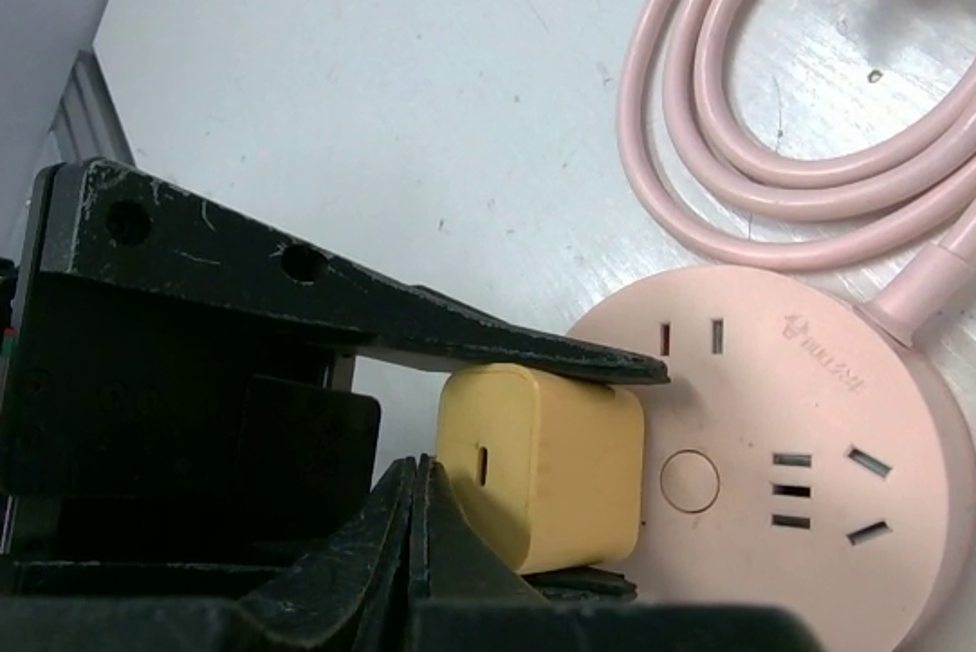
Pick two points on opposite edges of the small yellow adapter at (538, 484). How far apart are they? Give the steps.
Actual span ≈ 3.9 cm
Endpoints: (535, 572), (543, 373)
Span in the image = √((543 − 535)² + (572 − 373)²) = 199 px
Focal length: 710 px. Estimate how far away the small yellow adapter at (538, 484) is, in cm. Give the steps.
Depth = focal length × actual span / span in the image = 710 × 3.9 / 199 = 13.9 cm
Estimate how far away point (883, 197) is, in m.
0.16
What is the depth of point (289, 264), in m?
0.14
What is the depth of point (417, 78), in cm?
28.0
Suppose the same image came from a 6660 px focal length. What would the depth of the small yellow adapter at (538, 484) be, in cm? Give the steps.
Depth = focal length × actual span / span in the image = 6660 × 3.9 / 199 = 130.5 cm
